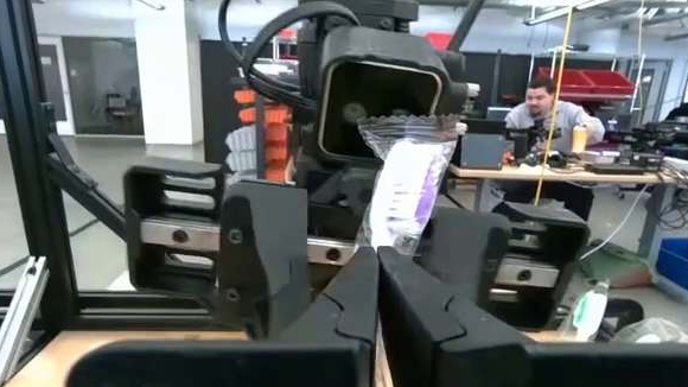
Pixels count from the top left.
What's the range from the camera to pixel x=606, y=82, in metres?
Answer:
3.932
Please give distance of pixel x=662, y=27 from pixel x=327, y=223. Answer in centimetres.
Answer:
557.0
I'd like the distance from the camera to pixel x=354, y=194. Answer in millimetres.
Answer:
156
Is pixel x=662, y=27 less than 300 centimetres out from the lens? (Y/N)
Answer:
N
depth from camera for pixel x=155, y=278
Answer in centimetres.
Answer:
16.2
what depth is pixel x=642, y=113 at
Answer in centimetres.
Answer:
426.4
